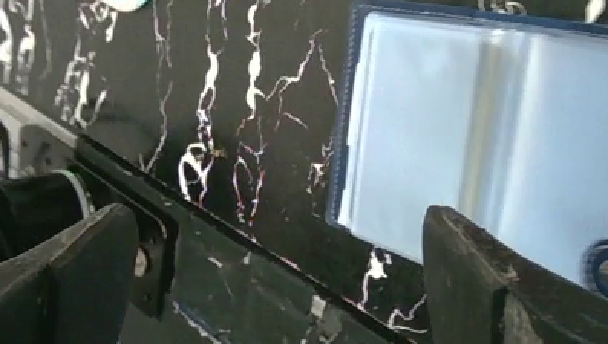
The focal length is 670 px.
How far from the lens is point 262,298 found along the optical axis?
0.361 meters

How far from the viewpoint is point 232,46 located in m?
0.346

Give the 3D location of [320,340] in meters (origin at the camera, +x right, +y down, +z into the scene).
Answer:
(0.008, 0.082, 0.330)

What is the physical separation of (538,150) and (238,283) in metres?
0.203

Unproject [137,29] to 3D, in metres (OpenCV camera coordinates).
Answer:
(-0.102, -0.087, 0.404)

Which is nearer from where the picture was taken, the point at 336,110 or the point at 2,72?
the point at 336,110

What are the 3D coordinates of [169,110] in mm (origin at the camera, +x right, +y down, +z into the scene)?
(-80, -36, 392)

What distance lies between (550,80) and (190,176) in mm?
228

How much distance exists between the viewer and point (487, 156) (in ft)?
0.784

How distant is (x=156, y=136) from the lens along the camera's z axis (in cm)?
40.4

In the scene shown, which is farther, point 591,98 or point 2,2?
point 2,2

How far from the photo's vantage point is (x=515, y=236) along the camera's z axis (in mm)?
234

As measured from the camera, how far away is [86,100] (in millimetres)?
456

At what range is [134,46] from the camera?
0.408m

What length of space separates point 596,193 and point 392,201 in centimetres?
8.8

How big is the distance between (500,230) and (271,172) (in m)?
0.133

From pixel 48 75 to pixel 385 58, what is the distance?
0.319 metres

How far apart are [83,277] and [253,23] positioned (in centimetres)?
23.8

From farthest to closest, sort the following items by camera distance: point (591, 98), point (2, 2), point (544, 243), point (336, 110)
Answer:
point (2, 2) → point (336, 110) → point (544, 243) → point (591, 98)

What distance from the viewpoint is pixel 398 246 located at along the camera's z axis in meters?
0.272

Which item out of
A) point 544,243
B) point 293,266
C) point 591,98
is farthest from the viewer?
point 293,266

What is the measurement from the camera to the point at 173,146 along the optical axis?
0.394 metres

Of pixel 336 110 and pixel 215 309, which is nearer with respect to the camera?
pixel 336 110
